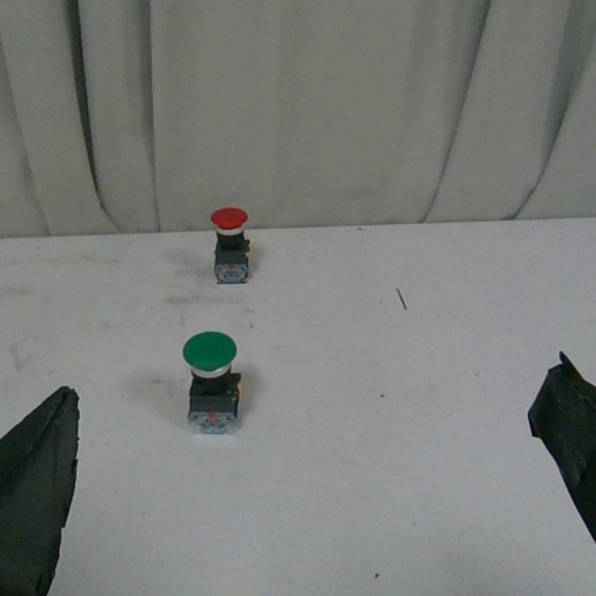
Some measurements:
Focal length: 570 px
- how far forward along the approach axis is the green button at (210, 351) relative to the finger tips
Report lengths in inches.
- Close to 9.4 inches.
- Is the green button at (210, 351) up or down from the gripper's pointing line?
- It's down.
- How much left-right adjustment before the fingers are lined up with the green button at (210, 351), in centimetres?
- Probably 3.1 centimetres to the left.
